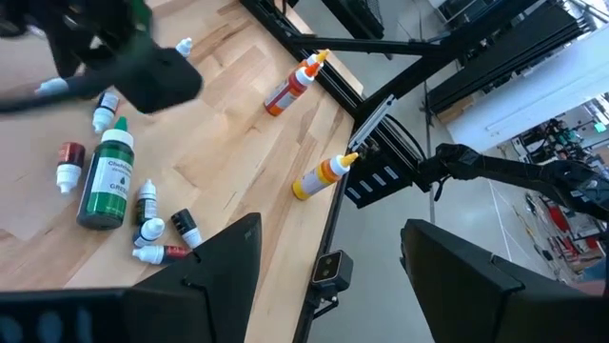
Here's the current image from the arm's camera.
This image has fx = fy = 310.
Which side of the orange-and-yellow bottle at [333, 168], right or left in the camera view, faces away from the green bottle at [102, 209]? Right
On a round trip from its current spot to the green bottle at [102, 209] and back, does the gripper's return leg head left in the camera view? No
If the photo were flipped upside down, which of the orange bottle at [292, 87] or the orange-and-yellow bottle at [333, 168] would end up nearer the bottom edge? The orange bottle
